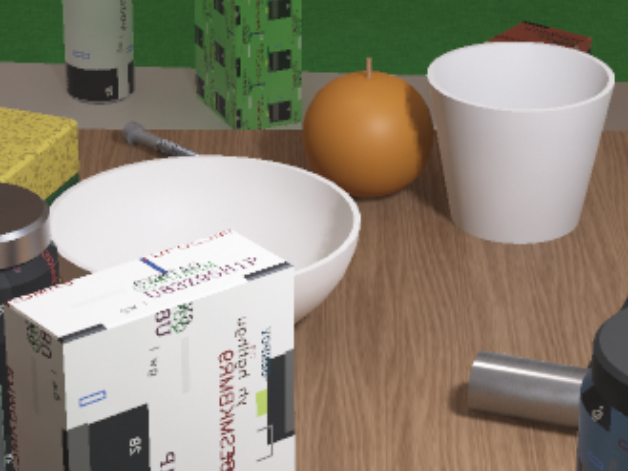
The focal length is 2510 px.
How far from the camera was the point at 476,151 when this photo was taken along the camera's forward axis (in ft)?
3.947

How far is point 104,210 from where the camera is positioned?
46.45 inches

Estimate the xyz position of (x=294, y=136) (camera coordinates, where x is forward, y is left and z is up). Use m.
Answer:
(1.346, 0.010, 0.053)

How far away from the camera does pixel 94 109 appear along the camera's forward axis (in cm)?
240.9

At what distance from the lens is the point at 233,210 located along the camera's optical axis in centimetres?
119.8

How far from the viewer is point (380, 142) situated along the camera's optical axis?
123.9cm

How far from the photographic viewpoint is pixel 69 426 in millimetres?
774

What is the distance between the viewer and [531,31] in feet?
7.920

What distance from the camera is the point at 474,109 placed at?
3.902ft
